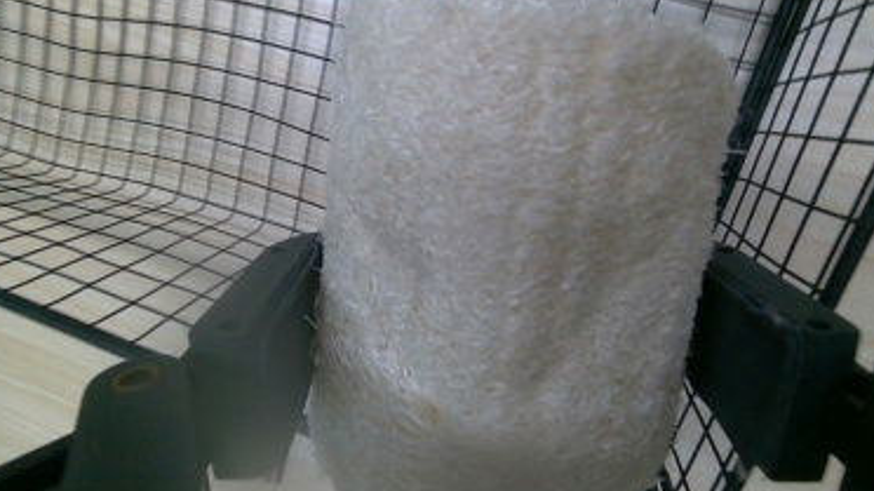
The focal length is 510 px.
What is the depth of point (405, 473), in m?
0.074
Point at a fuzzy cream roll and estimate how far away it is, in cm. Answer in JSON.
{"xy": [515, 259], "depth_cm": 6.4}
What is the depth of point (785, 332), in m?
0.067
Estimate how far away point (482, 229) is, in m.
0.063
